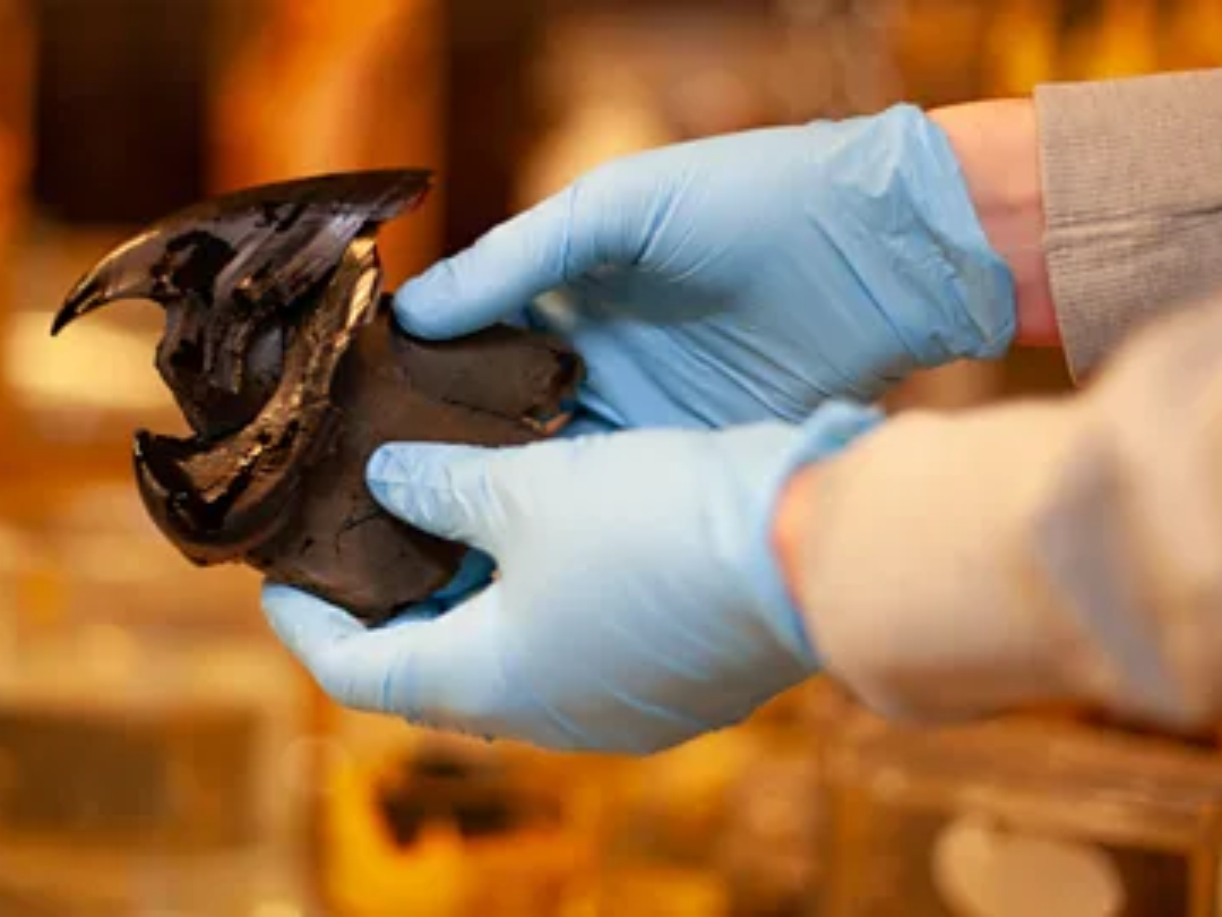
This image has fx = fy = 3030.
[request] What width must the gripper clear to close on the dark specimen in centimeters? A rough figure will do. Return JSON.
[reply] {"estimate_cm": 10}
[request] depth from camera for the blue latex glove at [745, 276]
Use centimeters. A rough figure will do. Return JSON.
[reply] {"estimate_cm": 85}
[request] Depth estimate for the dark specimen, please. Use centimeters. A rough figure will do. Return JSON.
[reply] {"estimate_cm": 78}
